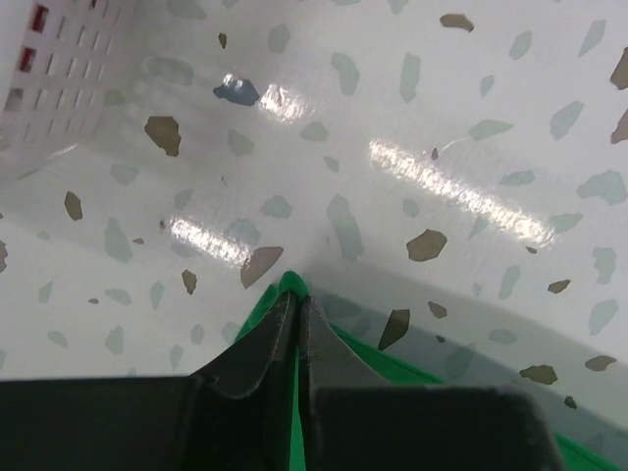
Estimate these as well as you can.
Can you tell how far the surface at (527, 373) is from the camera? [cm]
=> 19.3cm
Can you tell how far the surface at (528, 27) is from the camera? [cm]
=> 15.6cm
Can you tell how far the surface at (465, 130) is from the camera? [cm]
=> 16.7cm
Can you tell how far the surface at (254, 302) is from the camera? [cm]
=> 19.1cm
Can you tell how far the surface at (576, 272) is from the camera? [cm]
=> 18.0cm
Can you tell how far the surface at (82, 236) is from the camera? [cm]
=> 18.6cm
